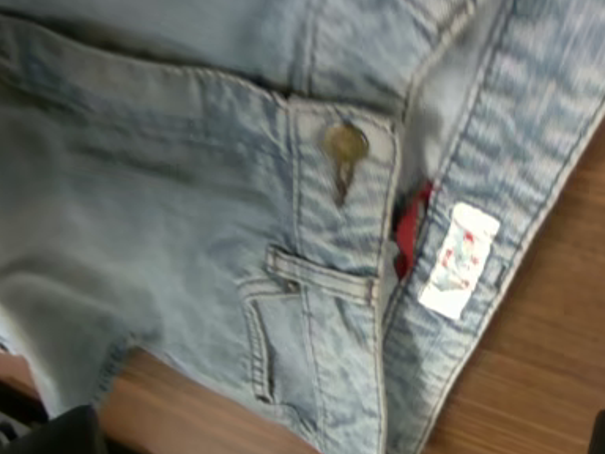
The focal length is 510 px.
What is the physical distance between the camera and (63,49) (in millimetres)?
234

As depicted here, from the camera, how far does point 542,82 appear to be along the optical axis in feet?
0.503

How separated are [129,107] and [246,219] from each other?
0.070m

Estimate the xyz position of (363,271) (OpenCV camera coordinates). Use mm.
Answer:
(25, 18, 203)

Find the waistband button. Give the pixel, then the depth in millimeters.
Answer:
(344, 145), 189 millimeters

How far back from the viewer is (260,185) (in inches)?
8.70

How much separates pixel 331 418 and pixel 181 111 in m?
0.165

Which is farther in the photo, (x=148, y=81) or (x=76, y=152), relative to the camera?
(x=76, y=152)

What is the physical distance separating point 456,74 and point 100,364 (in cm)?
28.1

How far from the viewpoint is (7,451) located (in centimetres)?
7.6

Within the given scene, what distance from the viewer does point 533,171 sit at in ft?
0.546

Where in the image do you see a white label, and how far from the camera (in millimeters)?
(457, 259), 195 millimeters

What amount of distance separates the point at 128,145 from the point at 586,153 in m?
0.195

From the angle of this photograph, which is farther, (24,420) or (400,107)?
(24,420)

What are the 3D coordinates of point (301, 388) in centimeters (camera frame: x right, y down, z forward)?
(0.0, 8.8, 27.5)

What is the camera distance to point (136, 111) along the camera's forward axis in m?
0.235

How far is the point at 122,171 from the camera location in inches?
10.15

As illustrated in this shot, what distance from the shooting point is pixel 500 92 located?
16.1 cm
